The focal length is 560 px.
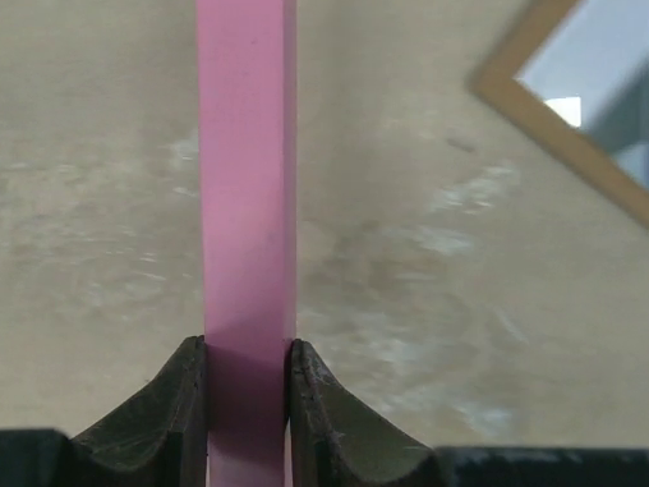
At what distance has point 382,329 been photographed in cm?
20.9

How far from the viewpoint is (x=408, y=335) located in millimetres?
210

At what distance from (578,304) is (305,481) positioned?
0.142 metres

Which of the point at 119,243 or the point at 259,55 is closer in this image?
the point at 259,55

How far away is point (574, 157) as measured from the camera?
0.196 metres

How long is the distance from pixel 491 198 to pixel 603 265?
4.7cm

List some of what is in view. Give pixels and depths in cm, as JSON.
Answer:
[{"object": "brown board", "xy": [612, 180], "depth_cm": 19.8}]

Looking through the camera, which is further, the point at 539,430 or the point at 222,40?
the point at 539,430

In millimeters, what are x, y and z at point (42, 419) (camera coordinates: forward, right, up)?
(213, -116, -72)

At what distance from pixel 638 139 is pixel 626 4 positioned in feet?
0.139

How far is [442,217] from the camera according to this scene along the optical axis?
0.657ft

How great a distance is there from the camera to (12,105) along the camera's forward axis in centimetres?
18.7

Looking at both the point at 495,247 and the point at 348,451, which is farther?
the point at 495,247

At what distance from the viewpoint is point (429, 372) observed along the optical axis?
0.698ft

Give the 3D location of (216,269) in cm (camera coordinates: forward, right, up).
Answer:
(12.5, -2.5, -0.6)

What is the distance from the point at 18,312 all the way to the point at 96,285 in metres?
0.034

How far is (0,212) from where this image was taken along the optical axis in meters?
0.195

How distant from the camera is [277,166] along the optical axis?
122 mm
